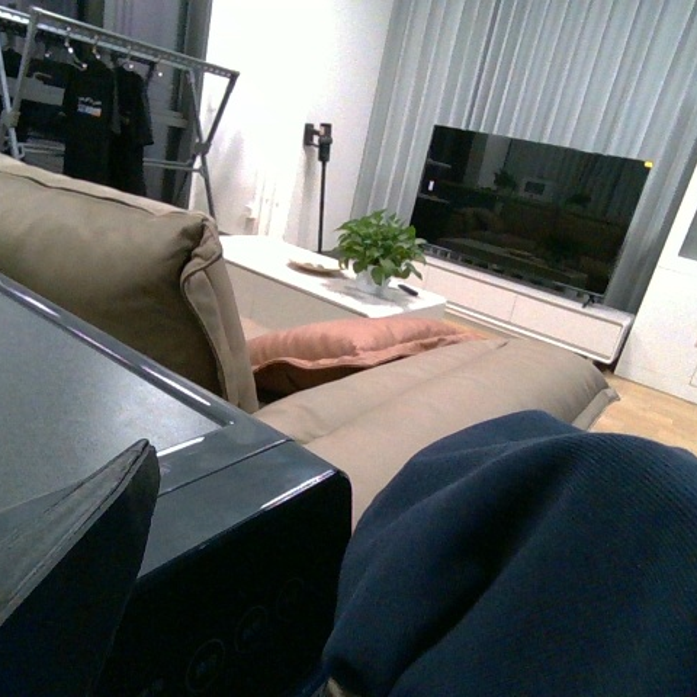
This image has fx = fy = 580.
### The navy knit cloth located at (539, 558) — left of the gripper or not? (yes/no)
no

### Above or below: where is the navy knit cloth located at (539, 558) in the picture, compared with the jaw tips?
below

